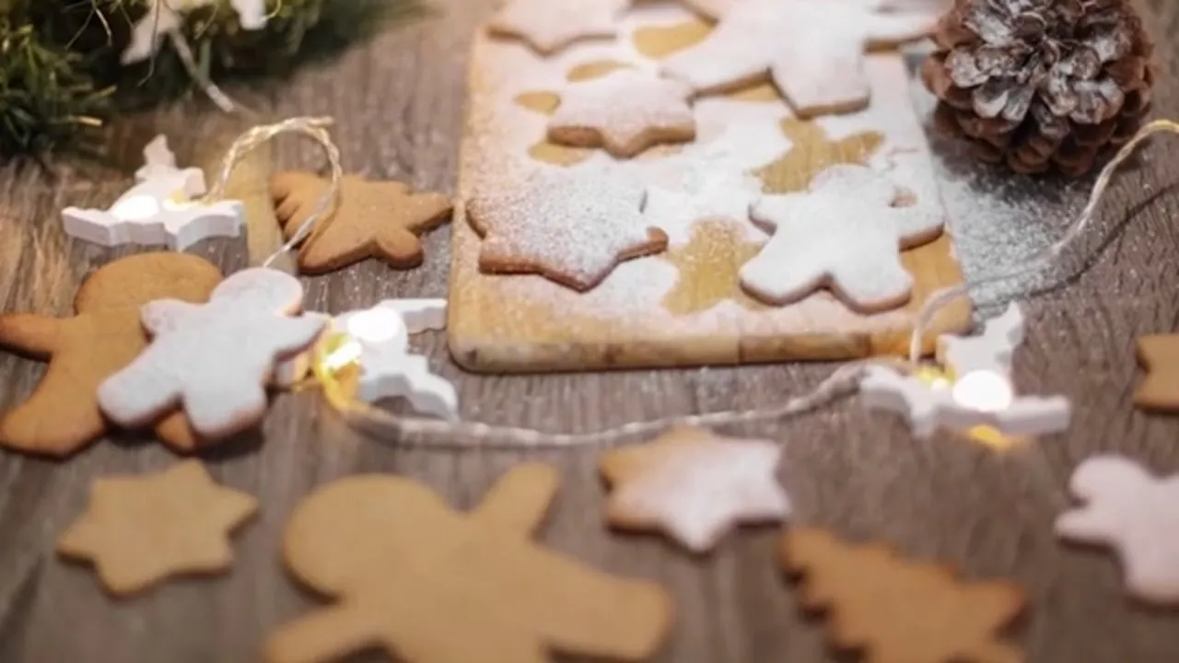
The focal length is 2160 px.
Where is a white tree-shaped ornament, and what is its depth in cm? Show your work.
Pixel: (971, 389)
Endpoints: (859, 389), (1065, 398)
Apparent size = √((1065 - 859)² + (398 - 389)²) = 206 px
Physical size ≈ 6.0 cm
Depth = focal length · physical size / apparent size = 2160 · 6.0 / 206 = 62.9 cm
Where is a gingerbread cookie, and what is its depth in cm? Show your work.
Pixel: (214, 355)
Endpoints: (110, 416), (301, 301)
Apparent size = √((301 - 110)² + (416 - 301)²) = 223 px
Physical size ≈ 6.6 cm
Depth = focal length · physical size / apparent size = 2160 · 6.6 / 223 = 63.9 cm
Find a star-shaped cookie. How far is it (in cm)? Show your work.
Pixel: (564, 226)
Endpoints: (476, 230), (660, 230)
Apparent size = 660 - 476 = 184 px
Physical size ≈ 5.8 cm
Depth = focal length · physical size / apparent size = 2160 · 5.8 / 184 = 68.1 cm
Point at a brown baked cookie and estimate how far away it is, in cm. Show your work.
Pixel: (357, 219)
Endpoints: (274, 210), (445, 222)
Apparent size = √((445 - 274)² + (222 - 210)²) = 171 px
Physical size ≈ 5.5 cm
Depth = focal length · physical size / apparent size = 2160 · 5.5 / 171 = 69.5 cm
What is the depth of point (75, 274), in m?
0.694
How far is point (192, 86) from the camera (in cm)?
77.6
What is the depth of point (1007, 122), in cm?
69.8
